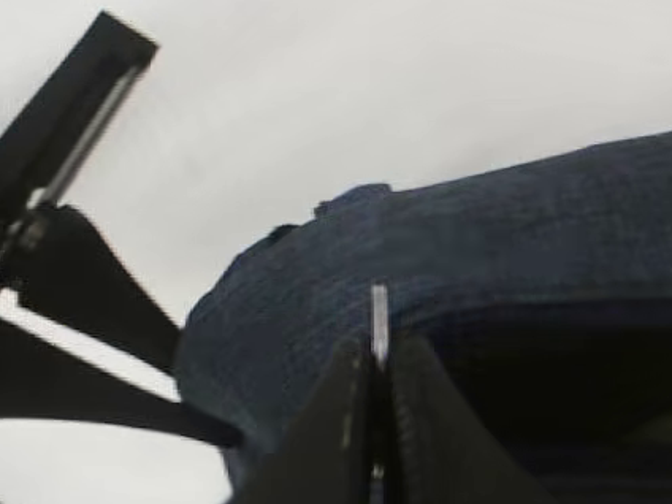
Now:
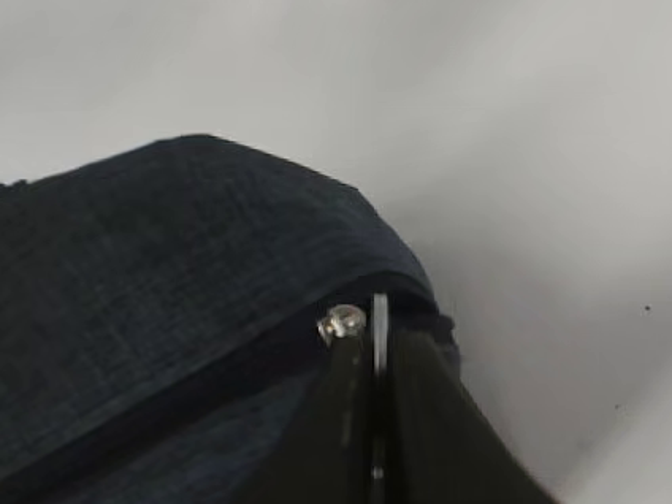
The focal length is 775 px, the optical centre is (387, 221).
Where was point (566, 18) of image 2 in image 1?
out of view
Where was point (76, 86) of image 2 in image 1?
[435, 116]
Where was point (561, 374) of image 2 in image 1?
out of view
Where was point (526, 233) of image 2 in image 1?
out of view
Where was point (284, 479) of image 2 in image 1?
on the gripper
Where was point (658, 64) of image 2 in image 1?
out of view
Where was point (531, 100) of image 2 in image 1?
out of view
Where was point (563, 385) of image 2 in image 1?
out of view
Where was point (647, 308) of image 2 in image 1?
out of view
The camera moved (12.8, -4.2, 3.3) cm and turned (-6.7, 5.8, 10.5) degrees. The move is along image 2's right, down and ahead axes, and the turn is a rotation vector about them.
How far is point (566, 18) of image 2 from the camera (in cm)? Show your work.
In image 1: out of view, so can't triangulate
Depth ~ 35.8 cm
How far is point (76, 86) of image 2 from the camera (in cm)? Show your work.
In image 1: (435, 116)
Lens distortion: small
With the camera's turn undone = (435, 116) rotated by (6.7, -5.8, -10.5) degrees = (328, 22)
Parallax in x = 328 - 76 = 252 px
Pixels from centre = 328 - 387 = -59 px
Depth = (focal length * move right - pixels from centre * move ahead) / parallax = (775 * 12.8 - (-59) * 3.3) / 252 = (9920 - (-194.7)) / 252 = 10114.7 / 252 = 40.1 cm
